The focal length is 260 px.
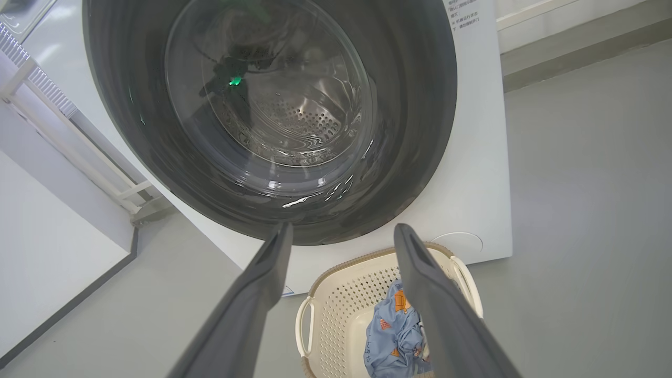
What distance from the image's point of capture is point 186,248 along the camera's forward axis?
1228mm

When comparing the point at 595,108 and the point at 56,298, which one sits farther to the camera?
the point at 56,298

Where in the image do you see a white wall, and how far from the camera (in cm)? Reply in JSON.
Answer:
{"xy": [47, 236], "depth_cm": 119.6}

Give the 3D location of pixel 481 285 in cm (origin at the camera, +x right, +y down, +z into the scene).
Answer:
(30.2, 15.6, 52.4)

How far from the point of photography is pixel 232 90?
0.381m

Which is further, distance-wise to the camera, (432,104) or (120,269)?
(120,269)

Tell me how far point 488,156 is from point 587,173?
1.455ft

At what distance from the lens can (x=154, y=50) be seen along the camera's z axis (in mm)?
321

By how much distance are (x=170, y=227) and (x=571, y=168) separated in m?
1.822

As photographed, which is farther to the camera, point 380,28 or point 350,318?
point 350,318

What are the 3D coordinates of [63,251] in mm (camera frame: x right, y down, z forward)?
(-1367, 208, 1249)

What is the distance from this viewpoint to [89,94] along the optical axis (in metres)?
0.378

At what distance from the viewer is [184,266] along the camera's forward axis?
1102 millimetres

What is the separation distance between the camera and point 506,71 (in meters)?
0.994

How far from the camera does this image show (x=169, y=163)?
419 mm

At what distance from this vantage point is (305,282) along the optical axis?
25.17 inches

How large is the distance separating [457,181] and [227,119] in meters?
0.382

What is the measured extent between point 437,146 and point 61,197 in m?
1.699
